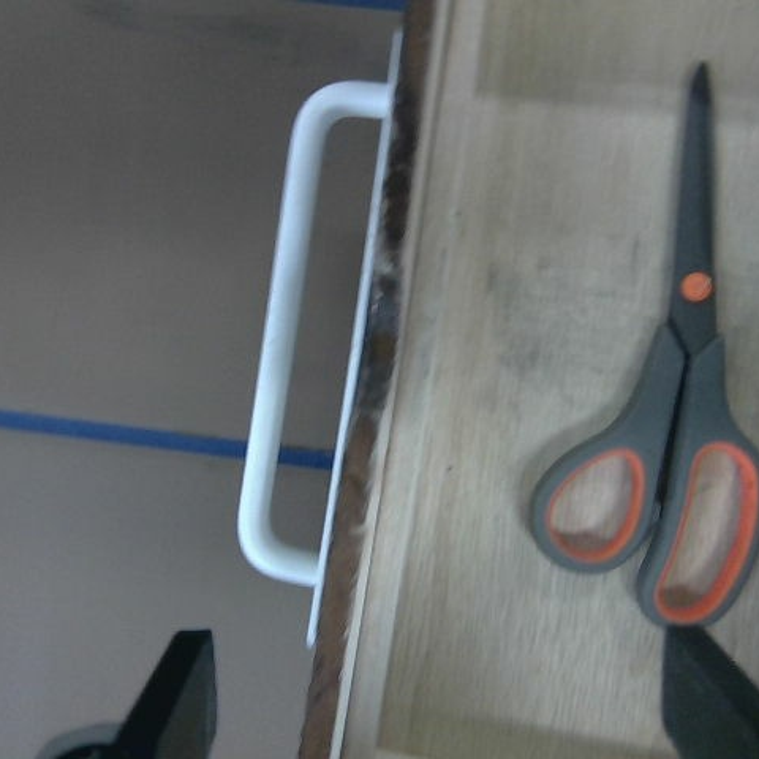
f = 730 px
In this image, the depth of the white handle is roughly 23.9 cm.
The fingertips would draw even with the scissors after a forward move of 9.6 cm.
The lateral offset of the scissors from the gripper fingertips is 9.7 cm right.
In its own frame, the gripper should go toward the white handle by 2.5 cm left and 14.0 cm up.
